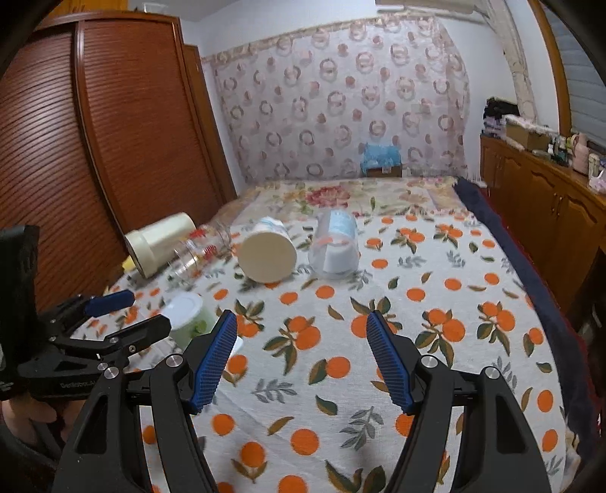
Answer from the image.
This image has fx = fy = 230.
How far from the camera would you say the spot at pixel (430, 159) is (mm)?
roughly 1708 mm
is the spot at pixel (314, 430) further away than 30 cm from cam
no
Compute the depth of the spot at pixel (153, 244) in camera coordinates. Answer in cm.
roughly 35.1 cm
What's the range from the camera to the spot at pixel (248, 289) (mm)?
roughly 291 mm
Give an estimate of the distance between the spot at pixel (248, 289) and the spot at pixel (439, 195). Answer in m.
roughly 1.146 m
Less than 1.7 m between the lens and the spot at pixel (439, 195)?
yes
